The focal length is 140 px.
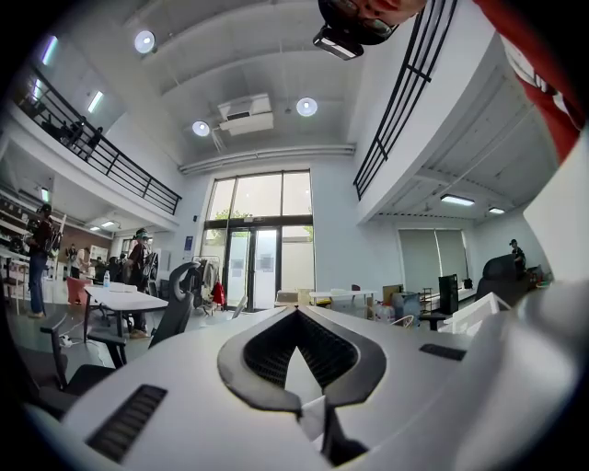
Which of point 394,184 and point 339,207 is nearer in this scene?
point 394,184

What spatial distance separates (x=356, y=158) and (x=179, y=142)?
6.326 m

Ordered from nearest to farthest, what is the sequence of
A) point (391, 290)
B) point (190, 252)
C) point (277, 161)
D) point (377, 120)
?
point (377, 120) < point (391, 290) < point (190, 252) < point (277, 161)

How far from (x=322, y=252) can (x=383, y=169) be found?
2376 millimetres

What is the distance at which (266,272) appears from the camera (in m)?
3.767

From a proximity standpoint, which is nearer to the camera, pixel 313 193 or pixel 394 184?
pixel 394 184

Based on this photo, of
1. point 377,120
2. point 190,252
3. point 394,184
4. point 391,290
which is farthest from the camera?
point 190,252

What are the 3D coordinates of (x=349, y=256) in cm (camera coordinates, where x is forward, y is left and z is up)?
(350.2, -146.4, -51.7)

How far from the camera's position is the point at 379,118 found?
2.150 m

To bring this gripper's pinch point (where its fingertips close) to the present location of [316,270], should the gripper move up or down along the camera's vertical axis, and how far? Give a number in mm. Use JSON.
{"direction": "down", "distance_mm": 838}

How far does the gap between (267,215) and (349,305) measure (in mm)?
3280

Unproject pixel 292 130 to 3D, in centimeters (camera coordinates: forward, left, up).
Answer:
(415.8, 5.5, 373.4)

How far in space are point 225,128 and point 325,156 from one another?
10.846 ft

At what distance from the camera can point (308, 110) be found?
112.17 inches

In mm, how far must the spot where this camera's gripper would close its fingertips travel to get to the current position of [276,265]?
3769

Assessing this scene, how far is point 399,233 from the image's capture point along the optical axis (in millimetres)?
3505

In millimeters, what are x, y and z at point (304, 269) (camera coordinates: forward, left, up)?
(3720, -283, -887)

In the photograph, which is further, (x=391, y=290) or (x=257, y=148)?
(x=257, y=148)

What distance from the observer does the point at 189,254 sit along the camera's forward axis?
3.769m

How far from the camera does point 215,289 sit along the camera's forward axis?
10.765 ft

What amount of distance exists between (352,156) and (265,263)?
4438mm

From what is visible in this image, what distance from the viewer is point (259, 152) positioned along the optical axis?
13.023ft

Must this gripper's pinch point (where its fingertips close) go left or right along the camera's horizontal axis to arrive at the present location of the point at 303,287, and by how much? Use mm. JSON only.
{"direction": "right", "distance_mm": 246}

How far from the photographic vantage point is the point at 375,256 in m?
3.423

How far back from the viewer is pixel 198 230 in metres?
3.946

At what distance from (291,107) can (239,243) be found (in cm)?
452.8

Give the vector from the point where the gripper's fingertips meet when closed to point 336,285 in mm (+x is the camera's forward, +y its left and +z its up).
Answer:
(3256, -1082, -1205)
